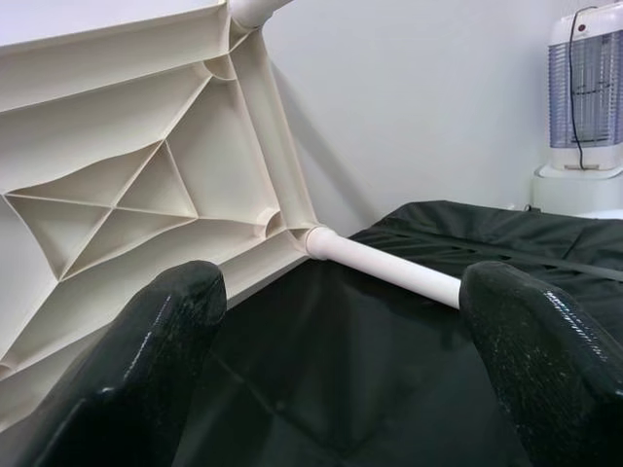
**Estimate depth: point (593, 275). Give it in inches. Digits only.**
15.5

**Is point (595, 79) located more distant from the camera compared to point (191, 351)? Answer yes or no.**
yes

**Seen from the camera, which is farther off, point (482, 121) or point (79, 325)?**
point (482, 121)

